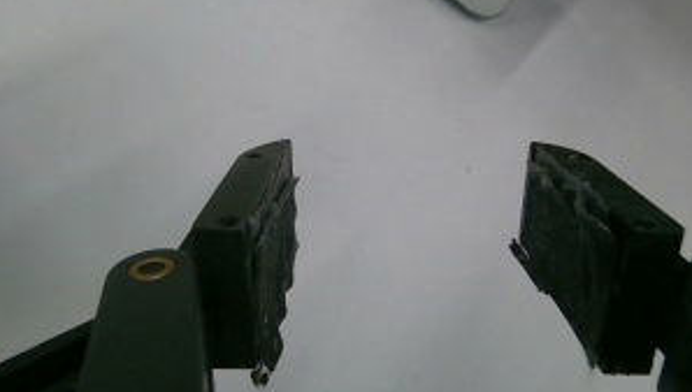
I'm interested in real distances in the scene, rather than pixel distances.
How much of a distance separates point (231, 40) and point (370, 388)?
14.4 cm

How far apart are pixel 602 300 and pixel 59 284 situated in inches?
5.74

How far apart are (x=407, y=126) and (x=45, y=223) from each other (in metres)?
0.138

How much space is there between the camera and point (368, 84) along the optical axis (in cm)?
21.9

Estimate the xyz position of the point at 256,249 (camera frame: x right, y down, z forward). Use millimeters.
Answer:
(-14, 8, 78)

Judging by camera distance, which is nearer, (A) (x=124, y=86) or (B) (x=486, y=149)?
(A) (x=124, y=86)

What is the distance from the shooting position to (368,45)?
0.229m

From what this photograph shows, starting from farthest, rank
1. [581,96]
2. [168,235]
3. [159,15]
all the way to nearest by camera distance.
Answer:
[581,96]
[159,15]
[168,235]

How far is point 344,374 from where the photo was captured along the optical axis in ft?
0.544

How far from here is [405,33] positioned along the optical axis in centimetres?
23.9

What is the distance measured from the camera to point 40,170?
0.164 meters

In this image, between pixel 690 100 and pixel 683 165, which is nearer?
pixel 683 165

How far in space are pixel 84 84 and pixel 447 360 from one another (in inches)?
6.36

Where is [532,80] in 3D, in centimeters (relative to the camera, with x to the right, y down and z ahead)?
(9.5, -5.9, 25.2)

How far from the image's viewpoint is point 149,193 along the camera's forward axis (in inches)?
6.73

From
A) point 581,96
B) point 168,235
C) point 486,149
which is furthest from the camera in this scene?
point 581,96

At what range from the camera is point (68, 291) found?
152 mm

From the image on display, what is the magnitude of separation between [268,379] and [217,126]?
0.092 m

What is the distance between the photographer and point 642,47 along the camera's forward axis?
0.963 feet

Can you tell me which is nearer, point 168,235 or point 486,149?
point 168,235

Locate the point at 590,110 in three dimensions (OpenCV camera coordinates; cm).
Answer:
(12.8, -4.5, 25.6)

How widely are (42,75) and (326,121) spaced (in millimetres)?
103

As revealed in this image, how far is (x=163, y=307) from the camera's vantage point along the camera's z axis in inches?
2.54
